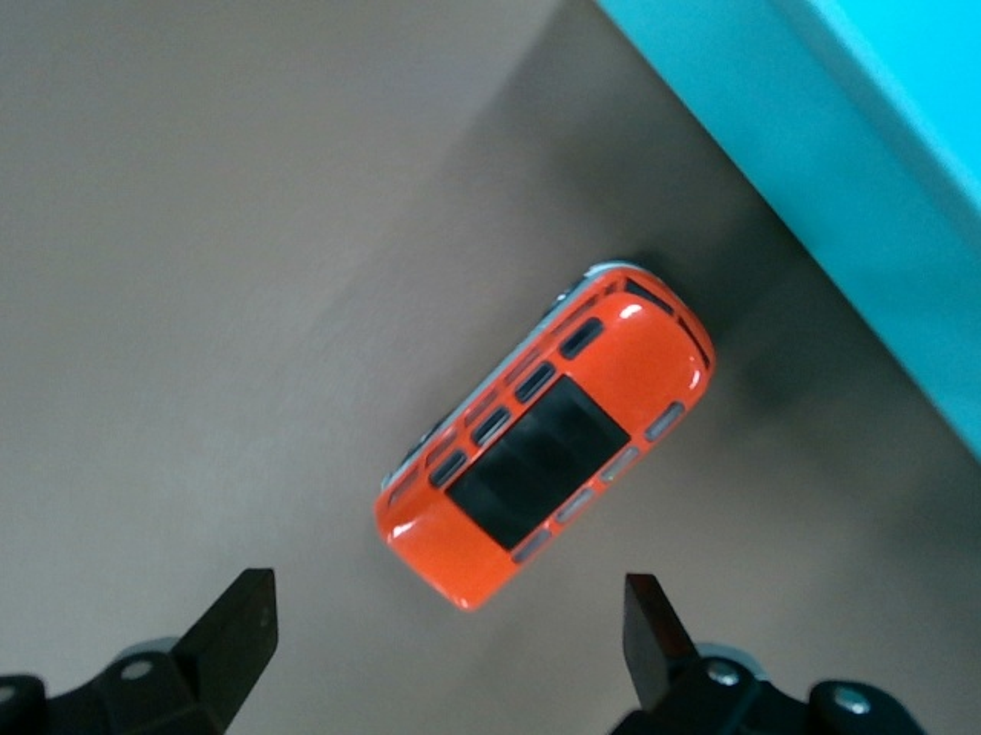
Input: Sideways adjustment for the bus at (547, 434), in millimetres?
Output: 26 millimetres to the right
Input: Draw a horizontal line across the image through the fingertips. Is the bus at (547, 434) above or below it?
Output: above
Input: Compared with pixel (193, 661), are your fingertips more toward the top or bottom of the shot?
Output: top
